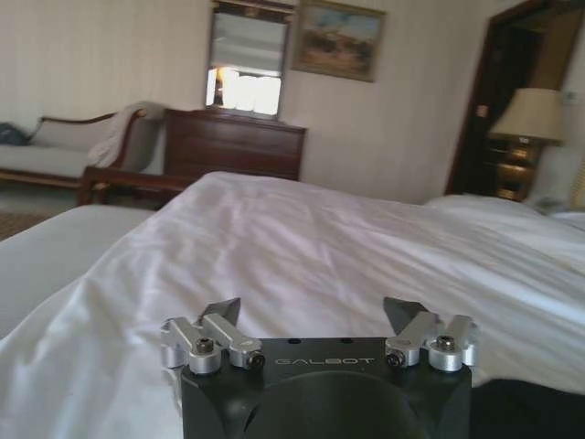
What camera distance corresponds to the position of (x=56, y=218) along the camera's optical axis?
1.24 metres

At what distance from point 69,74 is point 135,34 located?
0.69 m

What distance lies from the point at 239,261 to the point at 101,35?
338.8cm

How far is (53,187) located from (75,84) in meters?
0.98

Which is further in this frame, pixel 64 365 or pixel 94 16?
pixel 94 16

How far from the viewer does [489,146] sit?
11.526ft

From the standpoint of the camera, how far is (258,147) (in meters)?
3.01

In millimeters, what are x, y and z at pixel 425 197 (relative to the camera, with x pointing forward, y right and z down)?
(3756, 1361, -285)

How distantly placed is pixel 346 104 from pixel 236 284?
3201mm

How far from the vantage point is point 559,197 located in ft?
7.20

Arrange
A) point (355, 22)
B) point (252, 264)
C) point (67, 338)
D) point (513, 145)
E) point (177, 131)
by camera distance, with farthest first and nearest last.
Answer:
point (355, 22) > point (177, 131) > point (513, 145) > point (252, 264) > point (67, 338)

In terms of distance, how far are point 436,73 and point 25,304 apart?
368.9 cm

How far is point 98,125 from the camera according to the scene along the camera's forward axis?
10.404 feet

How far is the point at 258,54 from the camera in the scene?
10.600 feet

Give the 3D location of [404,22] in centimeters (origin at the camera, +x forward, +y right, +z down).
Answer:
(330.5, 101.1, -186.4)

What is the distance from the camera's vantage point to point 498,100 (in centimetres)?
340.2

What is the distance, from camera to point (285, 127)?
2995 mm

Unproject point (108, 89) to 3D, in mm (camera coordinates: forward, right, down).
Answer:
(3220, -1679, -1217)

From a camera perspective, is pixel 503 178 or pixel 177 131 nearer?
pixel 503 178

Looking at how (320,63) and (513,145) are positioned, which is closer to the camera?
(513,145)

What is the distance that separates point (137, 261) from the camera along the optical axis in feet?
1.95

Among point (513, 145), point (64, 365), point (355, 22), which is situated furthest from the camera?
point (355, 22)

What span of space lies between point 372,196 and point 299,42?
5.307 feet
